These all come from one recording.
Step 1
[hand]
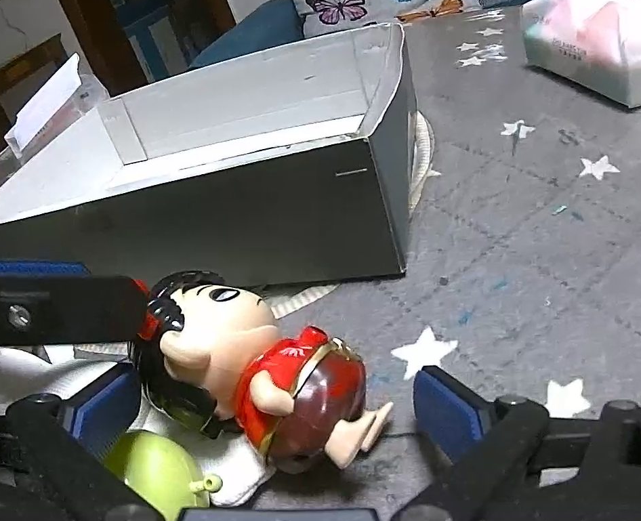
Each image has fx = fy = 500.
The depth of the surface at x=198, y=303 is fifteen centimetres.
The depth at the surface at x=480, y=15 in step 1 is fifty-three centimetres.
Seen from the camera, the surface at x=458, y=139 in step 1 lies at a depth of thirty-one centimetres.
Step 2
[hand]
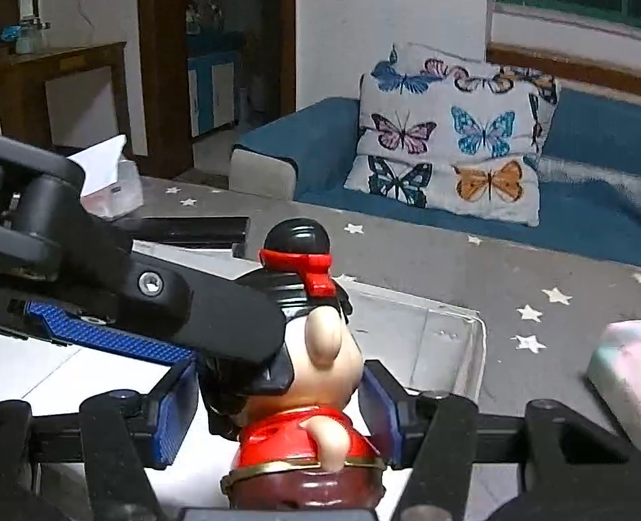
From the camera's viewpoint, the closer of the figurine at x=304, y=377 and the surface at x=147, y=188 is the figurine at x=304, y=377.
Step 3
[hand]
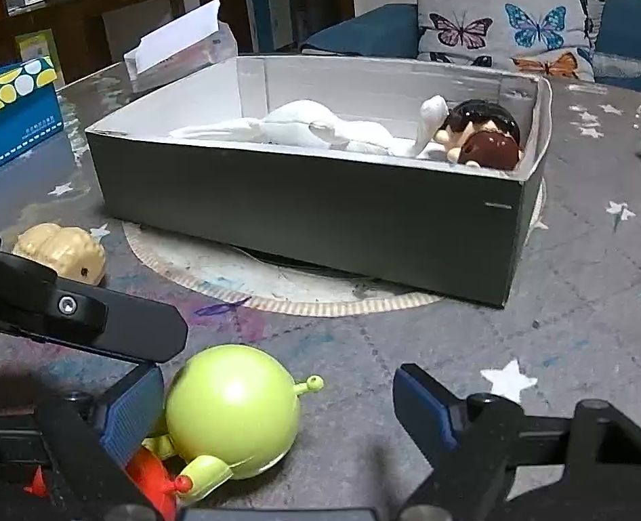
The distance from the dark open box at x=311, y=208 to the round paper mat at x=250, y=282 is six centimetres.
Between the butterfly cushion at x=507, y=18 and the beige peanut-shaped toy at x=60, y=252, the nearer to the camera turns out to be the beige peanut-shaped toy.
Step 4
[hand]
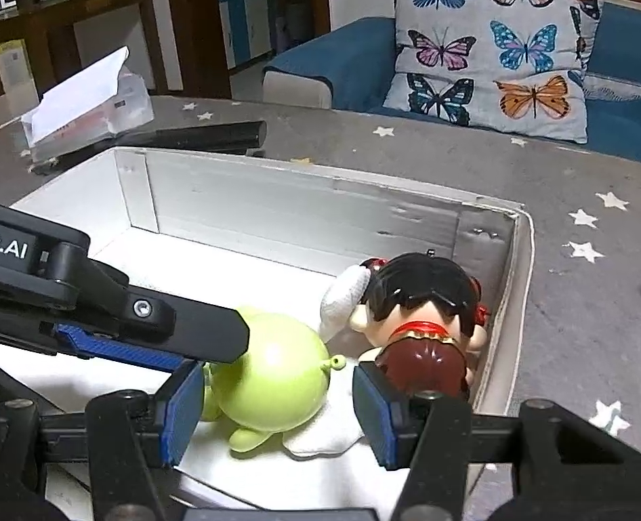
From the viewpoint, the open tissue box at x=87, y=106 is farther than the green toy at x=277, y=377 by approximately twenty-five centimetres.
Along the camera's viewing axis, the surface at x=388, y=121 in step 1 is twenty-one centimetres out.
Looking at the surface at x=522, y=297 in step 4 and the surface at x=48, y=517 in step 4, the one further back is the surface at x=522, y=297 in step 4.
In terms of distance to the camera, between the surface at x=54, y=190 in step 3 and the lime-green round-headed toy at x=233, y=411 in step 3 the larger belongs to the surface at x=54, y=190 in step 3.
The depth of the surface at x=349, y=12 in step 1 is one hundred forty-nine centimetres.
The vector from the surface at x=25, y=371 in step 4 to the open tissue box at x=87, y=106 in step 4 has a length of twenty-eight centimetres.
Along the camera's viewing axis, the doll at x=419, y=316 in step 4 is twenty-one centimetres out.
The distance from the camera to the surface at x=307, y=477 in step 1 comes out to seventeen centimetres.
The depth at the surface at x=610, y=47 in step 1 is twenty-seven centimetres.
